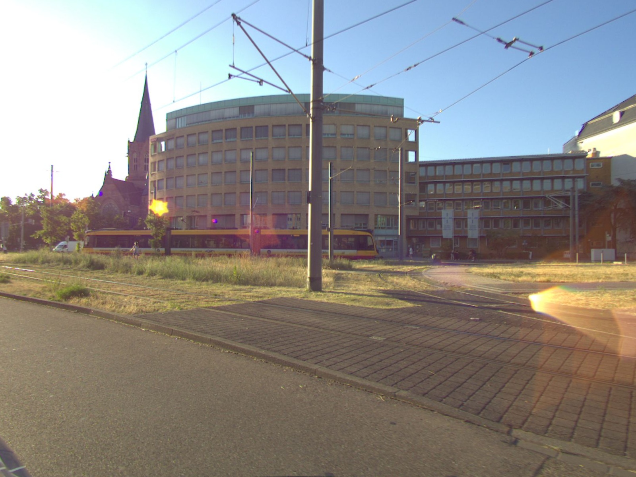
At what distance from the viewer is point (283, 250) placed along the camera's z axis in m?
42.2

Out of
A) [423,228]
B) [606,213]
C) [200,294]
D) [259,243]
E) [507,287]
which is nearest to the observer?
[200,294]

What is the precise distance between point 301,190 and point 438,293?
51886 millimetres

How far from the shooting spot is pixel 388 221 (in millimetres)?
69820

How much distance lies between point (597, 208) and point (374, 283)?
182ft

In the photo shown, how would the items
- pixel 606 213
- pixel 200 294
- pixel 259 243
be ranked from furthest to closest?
pixel 606 213
pixel 259 243
pixel 200 294

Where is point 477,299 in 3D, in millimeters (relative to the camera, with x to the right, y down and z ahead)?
(4363, 1635, 11116)

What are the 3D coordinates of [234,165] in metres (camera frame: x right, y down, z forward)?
(-13.90, -11.82, 65.12)

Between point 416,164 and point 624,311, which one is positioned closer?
point 624,311

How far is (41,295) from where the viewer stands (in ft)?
34.3

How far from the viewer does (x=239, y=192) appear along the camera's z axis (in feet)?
212

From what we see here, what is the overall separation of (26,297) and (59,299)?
1085 mm

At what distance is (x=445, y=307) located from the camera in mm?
9248

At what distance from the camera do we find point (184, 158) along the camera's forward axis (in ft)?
226

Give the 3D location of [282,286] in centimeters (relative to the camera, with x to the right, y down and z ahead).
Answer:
(-133, 171, 1453)

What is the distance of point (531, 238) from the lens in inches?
2638

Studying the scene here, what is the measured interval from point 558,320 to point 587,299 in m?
3.63

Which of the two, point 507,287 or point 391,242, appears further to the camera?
point 391,242

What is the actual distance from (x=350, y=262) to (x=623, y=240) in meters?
57.9

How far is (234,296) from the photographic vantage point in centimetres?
1119

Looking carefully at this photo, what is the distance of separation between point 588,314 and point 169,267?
16188 mm

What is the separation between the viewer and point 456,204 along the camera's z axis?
74243mm

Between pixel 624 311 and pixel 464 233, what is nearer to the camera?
pixel 624 311
